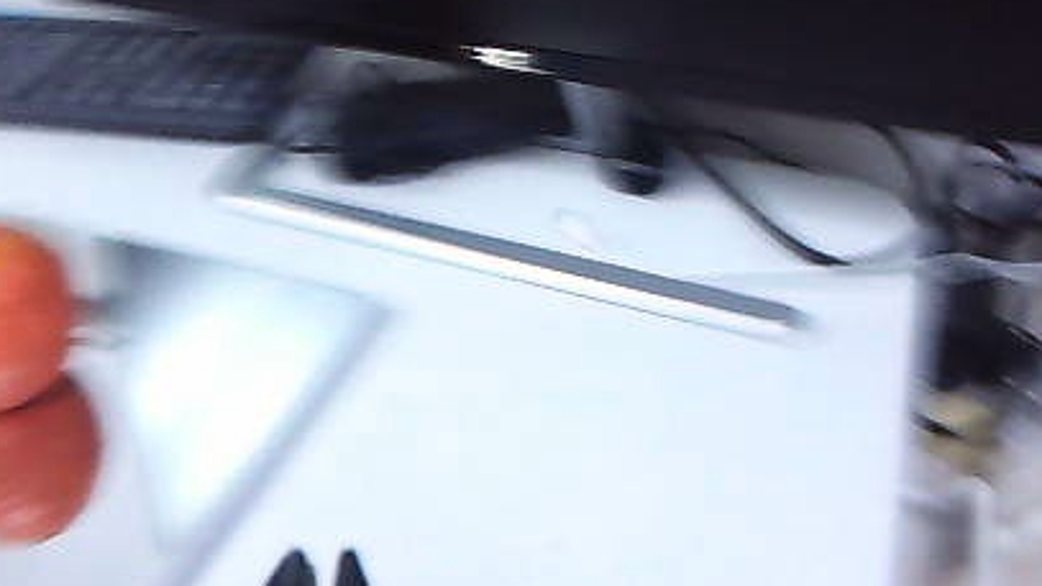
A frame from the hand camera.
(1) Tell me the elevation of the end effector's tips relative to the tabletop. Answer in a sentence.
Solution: The drop is 245 millimetres.
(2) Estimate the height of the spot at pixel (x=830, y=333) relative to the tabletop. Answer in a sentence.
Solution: It's 0 millimetres up.
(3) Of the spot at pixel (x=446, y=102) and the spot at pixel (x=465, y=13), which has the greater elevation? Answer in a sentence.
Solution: It's the spot at pixel (x=465, y=13).
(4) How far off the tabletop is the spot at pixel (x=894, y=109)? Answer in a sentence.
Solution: Its height is 92 millimetres.
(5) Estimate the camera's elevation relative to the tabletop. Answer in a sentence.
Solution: The camera is at 322 millimetres.
